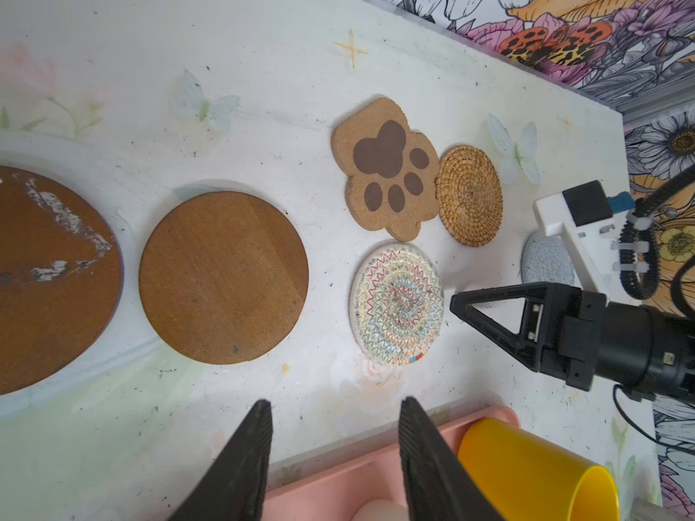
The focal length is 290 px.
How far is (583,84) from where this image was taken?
1.658 ft

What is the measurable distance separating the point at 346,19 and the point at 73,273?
286mm

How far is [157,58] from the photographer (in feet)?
0.623

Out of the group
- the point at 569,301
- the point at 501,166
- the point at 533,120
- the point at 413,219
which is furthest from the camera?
the point at 533,120

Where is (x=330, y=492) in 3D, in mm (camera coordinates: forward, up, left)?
(232, -167, 14)

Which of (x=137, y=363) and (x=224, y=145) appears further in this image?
(x=224, y=145)

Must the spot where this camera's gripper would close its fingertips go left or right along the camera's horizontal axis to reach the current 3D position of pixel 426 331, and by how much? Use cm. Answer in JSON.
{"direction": "right", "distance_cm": 7.9}

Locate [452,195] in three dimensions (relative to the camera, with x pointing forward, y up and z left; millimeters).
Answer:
(314, 66, -111)

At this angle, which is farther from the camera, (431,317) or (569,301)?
(431,317)

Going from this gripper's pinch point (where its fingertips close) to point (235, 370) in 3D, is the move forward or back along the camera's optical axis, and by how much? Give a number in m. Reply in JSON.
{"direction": "forward", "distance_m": 0.110}

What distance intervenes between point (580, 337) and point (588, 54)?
43.4 centimetres

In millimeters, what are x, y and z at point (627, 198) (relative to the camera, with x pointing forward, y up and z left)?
(237, 46, -219)

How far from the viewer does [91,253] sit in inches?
6.33

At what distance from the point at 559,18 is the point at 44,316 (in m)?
0.557

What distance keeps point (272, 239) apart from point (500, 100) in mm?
345

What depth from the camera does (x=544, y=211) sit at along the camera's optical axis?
0.818 ft

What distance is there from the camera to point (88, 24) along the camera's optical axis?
17.2 centimetres

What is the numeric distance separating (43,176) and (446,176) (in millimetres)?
320

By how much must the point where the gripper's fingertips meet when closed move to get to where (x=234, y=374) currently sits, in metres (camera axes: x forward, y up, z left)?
(0.110, -0.027, 0.075)

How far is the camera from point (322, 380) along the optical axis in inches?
9.32

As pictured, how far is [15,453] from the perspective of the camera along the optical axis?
151 mm

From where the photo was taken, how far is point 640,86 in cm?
52.1

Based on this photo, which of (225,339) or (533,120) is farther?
(533,120)

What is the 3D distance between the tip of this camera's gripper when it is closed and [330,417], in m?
0.159

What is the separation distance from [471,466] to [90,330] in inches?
12.41

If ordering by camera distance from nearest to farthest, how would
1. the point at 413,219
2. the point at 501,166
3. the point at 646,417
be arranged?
the point at 413,219 → the point at 501,166 → the point at 646,417

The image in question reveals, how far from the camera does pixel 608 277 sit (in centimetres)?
24.0
